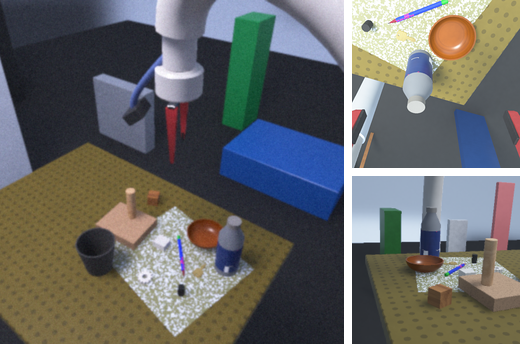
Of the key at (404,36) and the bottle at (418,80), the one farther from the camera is the key.
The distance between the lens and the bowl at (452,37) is 0.366 metres.
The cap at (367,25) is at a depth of 0.325 metres.
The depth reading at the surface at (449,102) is 1.679 metres.
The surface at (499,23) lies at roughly 0.354 metres from the camera.
